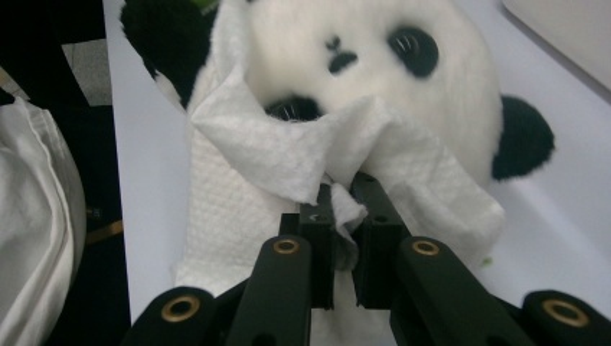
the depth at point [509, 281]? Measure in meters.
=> 0.152
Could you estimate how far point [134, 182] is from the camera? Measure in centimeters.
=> 20.5
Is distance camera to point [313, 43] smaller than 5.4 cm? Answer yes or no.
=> No
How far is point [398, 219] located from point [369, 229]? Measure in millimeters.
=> 7
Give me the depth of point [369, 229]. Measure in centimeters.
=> 7.3
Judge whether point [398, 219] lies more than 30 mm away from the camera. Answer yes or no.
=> Yes
